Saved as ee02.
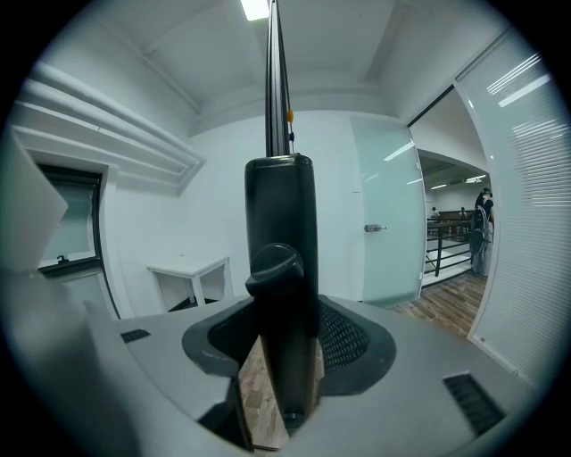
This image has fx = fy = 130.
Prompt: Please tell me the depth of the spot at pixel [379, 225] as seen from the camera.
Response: Estimated at 1.4 m.

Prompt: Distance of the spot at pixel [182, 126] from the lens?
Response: Maybe 1.4 m.

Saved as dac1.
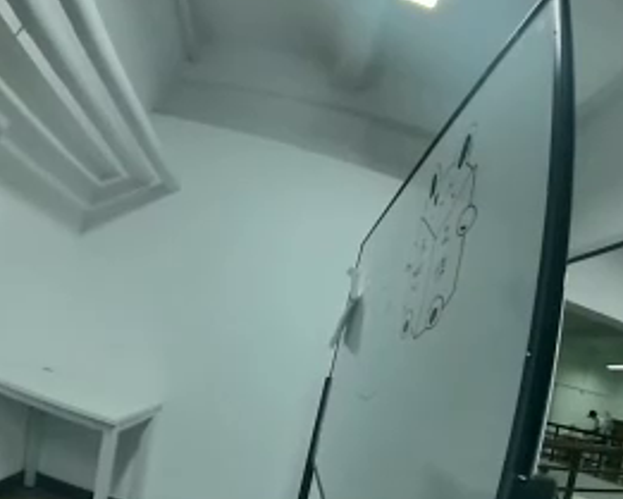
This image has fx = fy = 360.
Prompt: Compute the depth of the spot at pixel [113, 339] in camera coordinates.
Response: 2.0 m from the camera.

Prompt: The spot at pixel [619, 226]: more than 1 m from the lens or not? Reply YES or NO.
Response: YES.

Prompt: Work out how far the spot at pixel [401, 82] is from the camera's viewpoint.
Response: About 2.9 m.

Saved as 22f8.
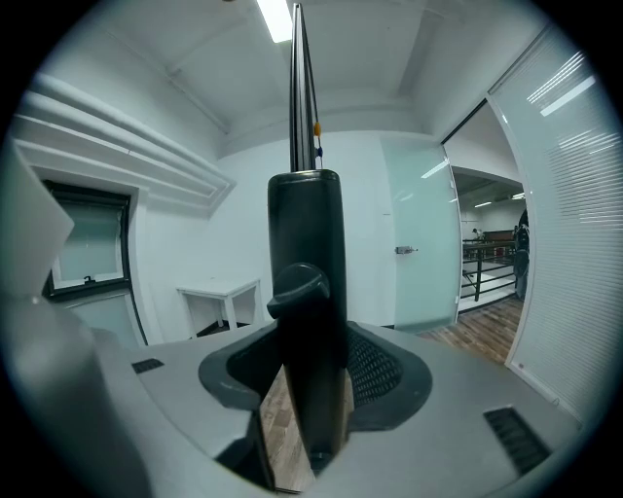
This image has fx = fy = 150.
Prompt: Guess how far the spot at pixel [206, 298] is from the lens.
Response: It's about 1.7 m away.

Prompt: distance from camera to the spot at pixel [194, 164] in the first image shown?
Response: 1.6 m from the camera.

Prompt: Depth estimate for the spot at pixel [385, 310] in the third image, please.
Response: About 1.5 m.

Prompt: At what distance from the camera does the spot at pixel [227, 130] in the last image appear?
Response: Estimated at 1.9 m.

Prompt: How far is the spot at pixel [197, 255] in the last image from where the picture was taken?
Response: About 1.7 m.

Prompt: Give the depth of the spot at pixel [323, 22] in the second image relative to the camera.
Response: 2.5 m.

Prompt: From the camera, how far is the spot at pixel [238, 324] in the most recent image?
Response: 1.9 m from the camera.

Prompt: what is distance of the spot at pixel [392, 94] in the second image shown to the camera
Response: 2.8 m, roughly.

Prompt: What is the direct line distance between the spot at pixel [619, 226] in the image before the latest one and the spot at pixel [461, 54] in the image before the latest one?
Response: The distance is about 1.7 m.

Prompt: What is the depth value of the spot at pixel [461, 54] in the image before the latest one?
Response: 2.5 m from the camera.

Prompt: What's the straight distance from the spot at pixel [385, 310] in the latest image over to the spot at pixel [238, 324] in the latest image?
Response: Approximately 2.0 m.

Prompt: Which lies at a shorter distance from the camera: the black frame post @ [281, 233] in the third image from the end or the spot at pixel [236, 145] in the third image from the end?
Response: The nearer one is the black frame post @ [281, 233] in the third image from the end.

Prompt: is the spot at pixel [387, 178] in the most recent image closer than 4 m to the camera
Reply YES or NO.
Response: YES.

